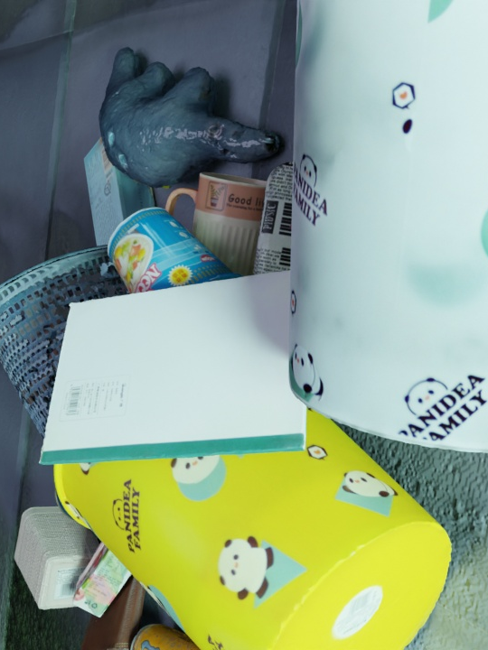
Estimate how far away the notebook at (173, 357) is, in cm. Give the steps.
Edge pixels: (48, 409), (305, 409)
Real size ≈ 19.7 cm
Size in the image = 305 - 48 = 257 px
Focal length ≈ 830 px
Distance = focal length · real size / size in the image = 830 · 19.7 / 257 = 63.6 cm
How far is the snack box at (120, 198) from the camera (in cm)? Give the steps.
Edge pixels: (98, 139), (152, 207)
Real size ≈ 10.7 cm
Size in the image = √((152 - 98)² + (207 - 139)²) = 87 px
Distance = focal length · real size / size in the image = 830 · 10.7 / 87 = 102.1 cm
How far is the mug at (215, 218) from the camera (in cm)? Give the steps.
Edge pixels: (234, 175), (234, 272)
Real size ≈ 9.4 cm
Size in the image = 272 - 175 = 97 px
Distance = focal length · real size / size in the image = 830 · 9.4 / 97 = 80.4 cm
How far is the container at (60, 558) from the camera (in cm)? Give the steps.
Edge pixels: (55, 506), (55, 609)
Real size ≈ 13.5 cm
Size in the image = 609 - 506 = 103 px
Distance = focal length · real size / size in the image = 830 · 13.5 / 103 = 108.8 cm
